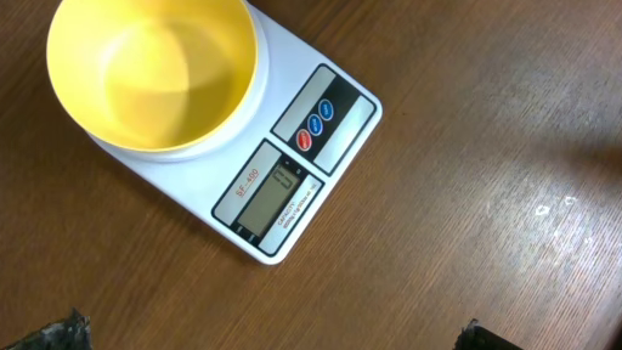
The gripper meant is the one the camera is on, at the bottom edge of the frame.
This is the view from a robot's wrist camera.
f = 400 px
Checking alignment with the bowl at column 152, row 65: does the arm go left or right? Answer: Left, no doubt.
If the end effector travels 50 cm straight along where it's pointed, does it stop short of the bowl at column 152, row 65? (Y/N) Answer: N
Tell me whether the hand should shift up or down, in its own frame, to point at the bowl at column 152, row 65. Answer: You'd move up.
